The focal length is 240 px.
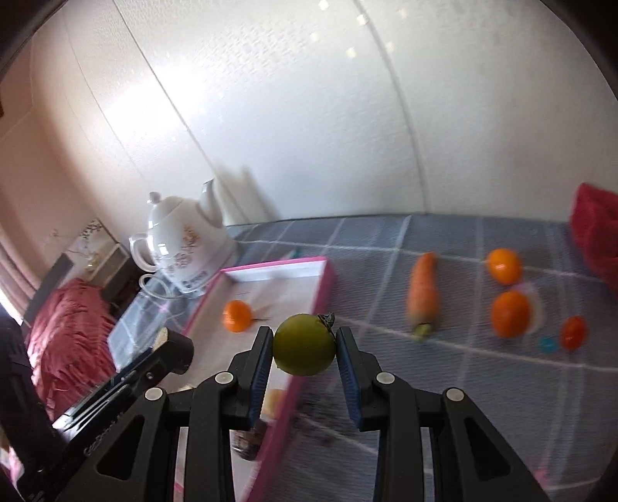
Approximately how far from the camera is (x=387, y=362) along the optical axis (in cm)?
18.7

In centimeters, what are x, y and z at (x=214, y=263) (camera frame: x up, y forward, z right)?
(1.1, 39.1, -15.5)

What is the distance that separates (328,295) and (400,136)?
8.46 inches

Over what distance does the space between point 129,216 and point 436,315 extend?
1.402 meters

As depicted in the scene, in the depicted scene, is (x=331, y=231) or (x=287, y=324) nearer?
(x=287, y=324)

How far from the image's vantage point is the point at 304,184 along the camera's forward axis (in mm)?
376

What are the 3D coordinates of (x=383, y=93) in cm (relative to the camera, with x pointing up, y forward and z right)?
(20.3, 20.7, 9.1)

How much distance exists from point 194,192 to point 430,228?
1.795 feet

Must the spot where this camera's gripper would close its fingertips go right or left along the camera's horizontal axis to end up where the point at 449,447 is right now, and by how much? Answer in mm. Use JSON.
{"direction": "right", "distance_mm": 41}

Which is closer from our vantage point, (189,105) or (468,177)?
(468,177)

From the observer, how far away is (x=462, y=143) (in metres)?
0.201

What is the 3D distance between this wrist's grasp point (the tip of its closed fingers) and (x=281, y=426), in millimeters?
104

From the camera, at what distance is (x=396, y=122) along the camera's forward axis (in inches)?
9.01

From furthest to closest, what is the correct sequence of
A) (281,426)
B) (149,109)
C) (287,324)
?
1. (149,109)
2. (281,426)
3. (287,324)

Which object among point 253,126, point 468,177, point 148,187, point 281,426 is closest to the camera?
point 281,426

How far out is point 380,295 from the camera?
241mm

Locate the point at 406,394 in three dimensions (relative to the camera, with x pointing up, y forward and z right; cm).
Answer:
(-4.2, 6.6, 3.4)

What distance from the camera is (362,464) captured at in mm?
132

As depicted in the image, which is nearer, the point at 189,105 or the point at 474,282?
the point at 474,282

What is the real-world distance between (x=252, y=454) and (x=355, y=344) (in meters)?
0.146

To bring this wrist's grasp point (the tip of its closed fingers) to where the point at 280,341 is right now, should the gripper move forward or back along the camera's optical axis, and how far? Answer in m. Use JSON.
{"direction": "back", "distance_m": 0.018}

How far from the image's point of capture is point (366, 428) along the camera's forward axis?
0.063 m

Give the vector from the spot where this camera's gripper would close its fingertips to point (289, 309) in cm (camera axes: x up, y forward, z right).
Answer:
(-1.1, 15.4, -1.9)

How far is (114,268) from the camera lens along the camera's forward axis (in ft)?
6.119

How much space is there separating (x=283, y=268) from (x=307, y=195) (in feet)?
0.496

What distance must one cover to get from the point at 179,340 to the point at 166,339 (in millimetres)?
11

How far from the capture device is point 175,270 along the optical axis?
364 mm
